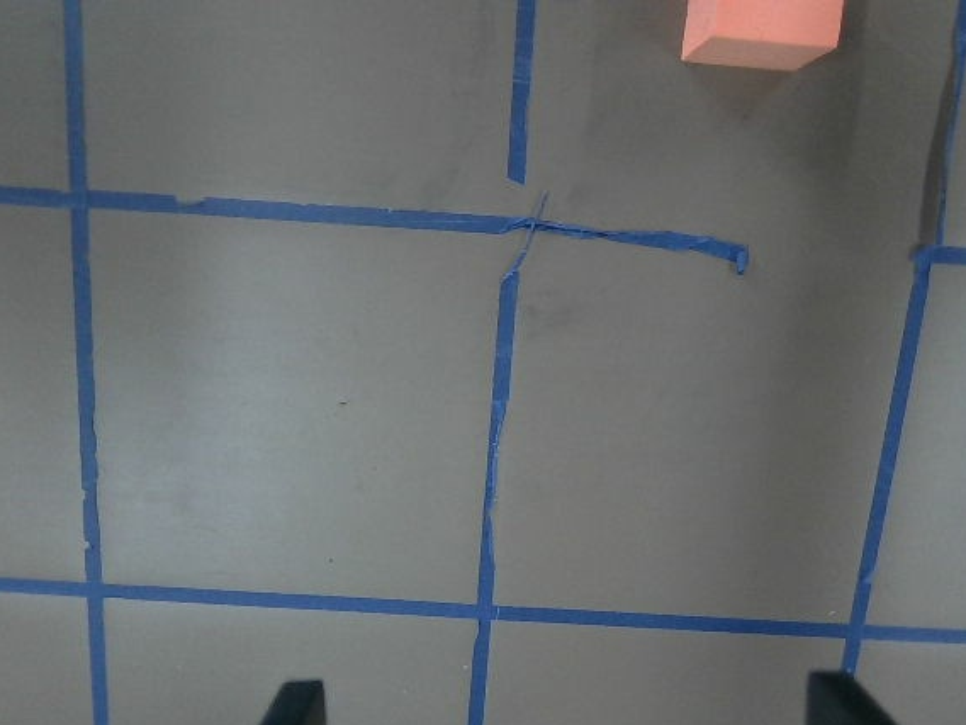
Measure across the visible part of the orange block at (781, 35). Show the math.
Real size ~ 7.8 cm
Edge pixels: (685, 35), (839, 35)
Size in pixels = 839 - 685 = 154 px
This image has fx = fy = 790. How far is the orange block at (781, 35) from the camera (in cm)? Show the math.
Depth = focal length * real size / size in pixels = 790 * 7.8 / 154 = 40.0 cm
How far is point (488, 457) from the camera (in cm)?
48.2
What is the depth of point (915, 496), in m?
0.49
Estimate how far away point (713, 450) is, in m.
0.48
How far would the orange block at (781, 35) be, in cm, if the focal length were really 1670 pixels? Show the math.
Depth = focal length * real size / size in pixels = 1670 * 7.8 / 154 = 84.6 cm
